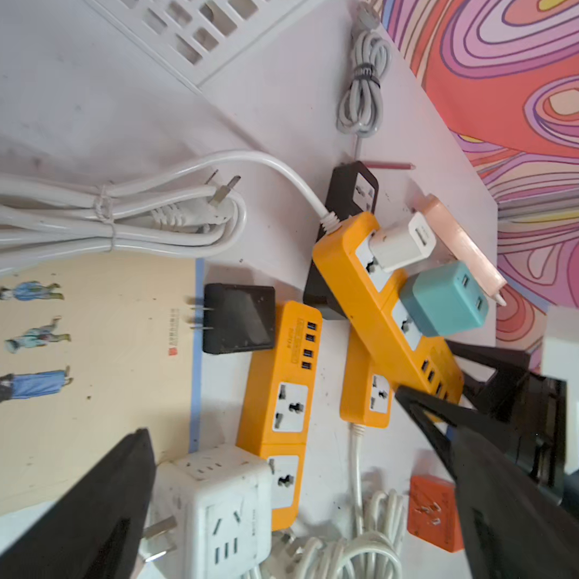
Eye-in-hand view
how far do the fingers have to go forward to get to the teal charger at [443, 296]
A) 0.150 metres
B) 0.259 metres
A

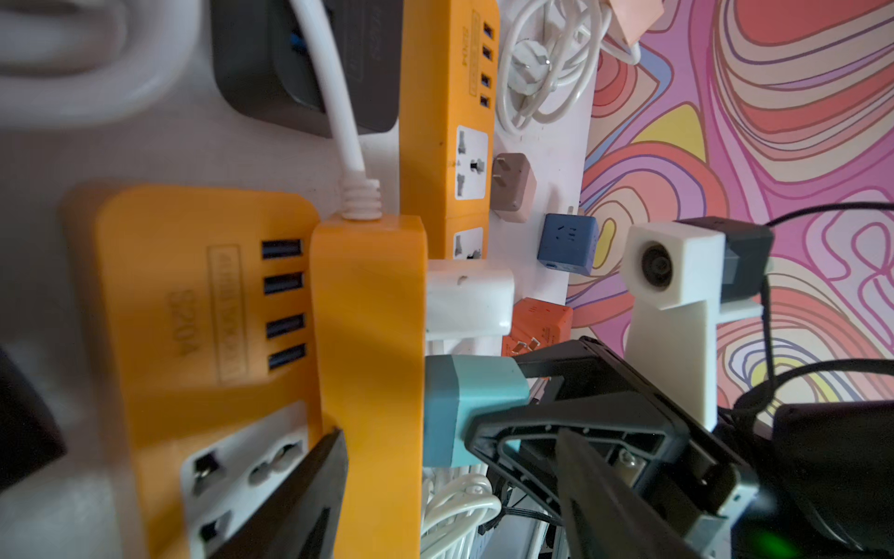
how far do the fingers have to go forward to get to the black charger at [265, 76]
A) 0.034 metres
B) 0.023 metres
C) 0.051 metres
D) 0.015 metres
A

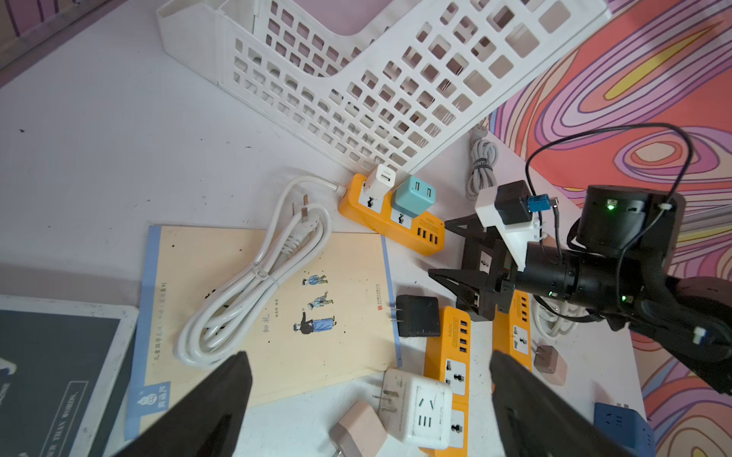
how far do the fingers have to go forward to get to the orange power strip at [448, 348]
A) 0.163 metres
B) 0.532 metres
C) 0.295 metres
A

